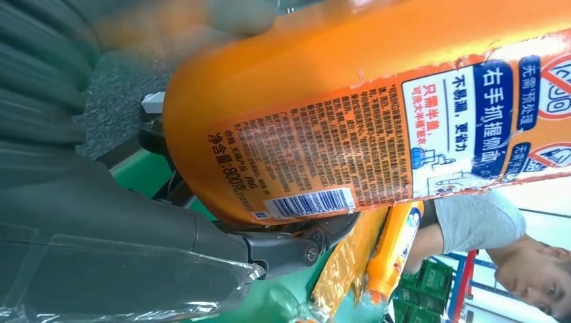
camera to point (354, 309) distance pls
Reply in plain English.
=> Point (354, 309) sits about 0.633 m away.
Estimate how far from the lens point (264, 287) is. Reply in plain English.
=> Roughly 0.376 m from the viewpoint.
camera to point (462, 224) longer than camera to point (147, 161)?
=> Yes
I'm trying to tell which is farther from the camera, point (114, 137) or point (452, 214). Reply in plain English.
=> Point (114, 137) is more distant.
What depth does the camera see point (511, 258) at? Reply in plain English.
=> 0.776 m, roughly.
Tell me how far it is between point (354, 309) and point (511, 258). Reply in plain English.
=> It's about 0.486 m.
